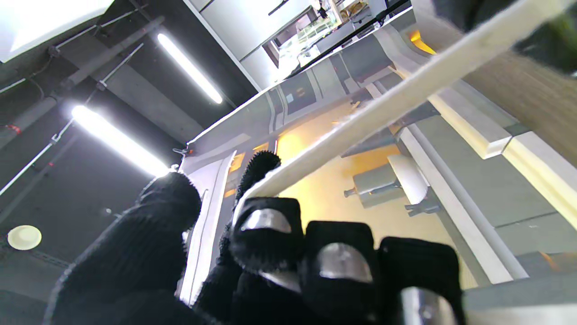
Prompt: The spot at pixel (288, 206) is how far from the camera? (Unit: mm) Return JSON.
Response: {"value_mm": 103}

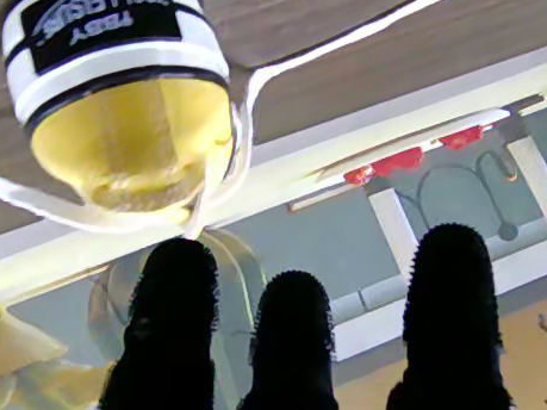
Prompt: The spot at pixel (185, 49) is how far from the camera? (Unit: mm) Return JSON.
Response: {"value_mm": 170}

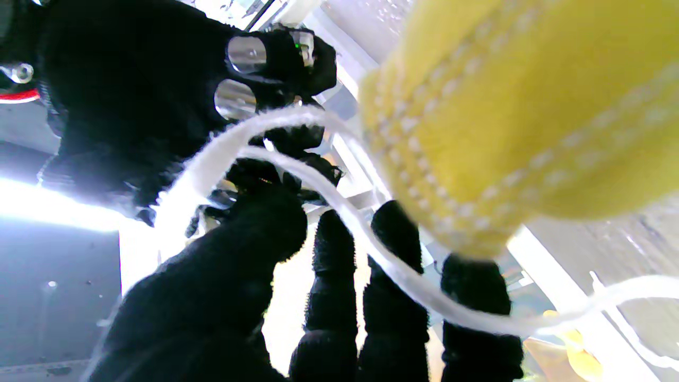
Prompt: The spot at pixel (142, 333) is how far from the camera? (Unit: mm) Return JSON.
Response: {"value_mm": 55}

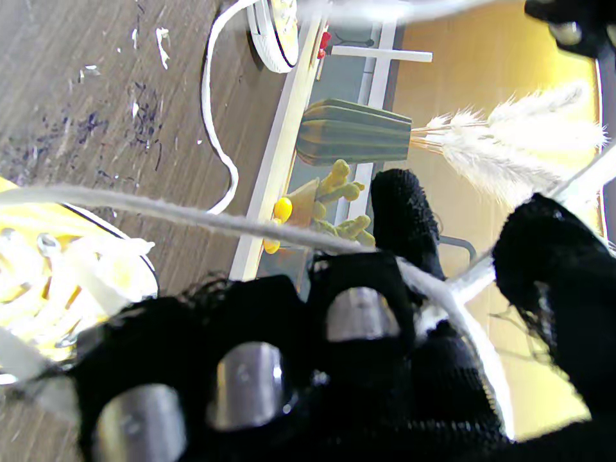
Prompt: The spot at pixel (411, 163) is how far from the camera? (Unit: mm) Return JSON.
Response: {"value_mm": 524}

